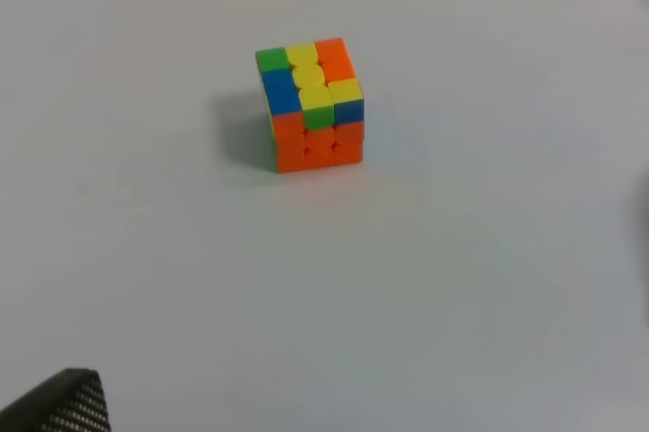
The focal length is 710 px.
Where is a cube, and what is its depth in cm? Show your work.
Position in the image: (313, 96)
Endpoints: (304, 45), (326, 167)
Apparent size = sqrt((326 - 304)^2 + (167 - 45)^2) = 124 px
Real size ≈ 7.6 cm
Depth = focal length * real size / apparent size = 710 * 7.6 / 124 = 43.5 cm
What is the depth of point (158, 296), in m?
0.408
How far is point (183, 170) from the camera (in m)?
0.458
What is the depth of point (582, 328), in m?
0.401
